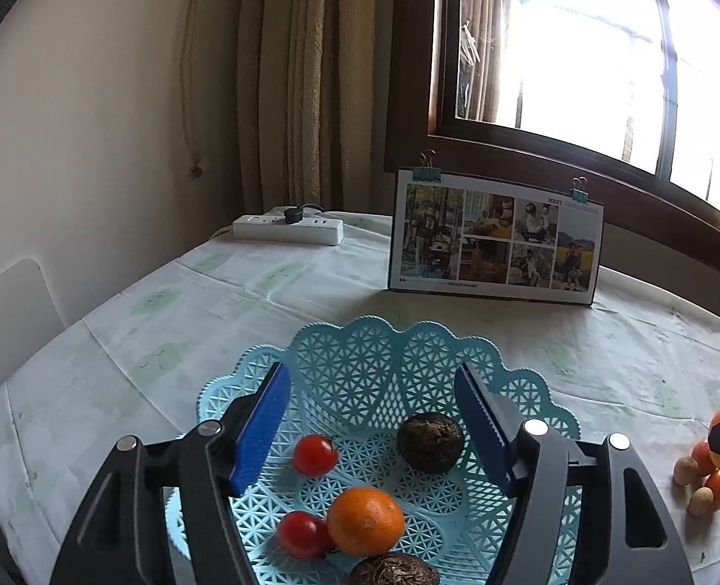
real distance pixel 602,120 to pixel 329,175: 85.2 cm
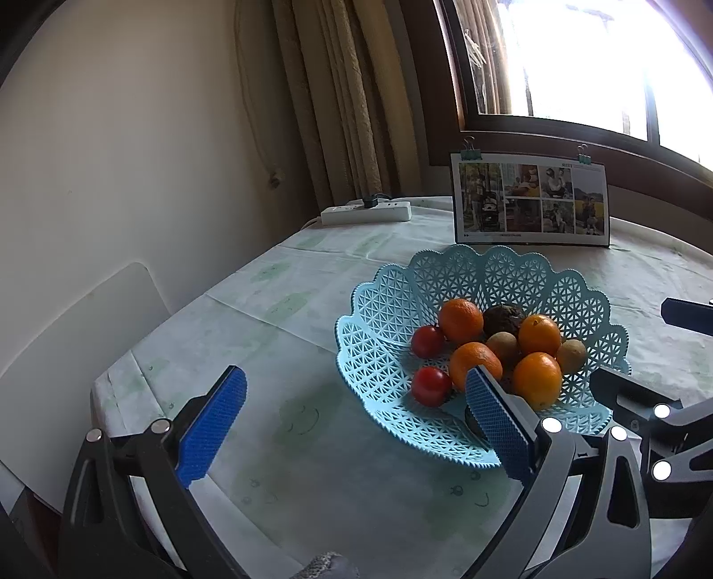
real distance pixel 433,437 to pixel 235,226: 75.9 cm
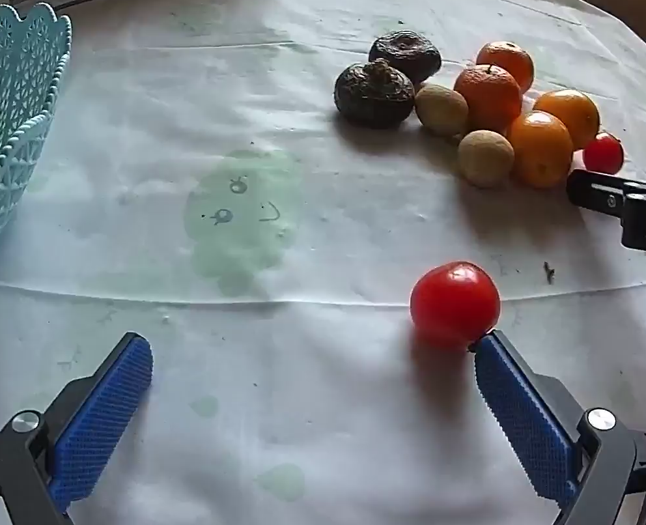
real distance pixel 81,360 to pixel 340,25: 29.4 cm
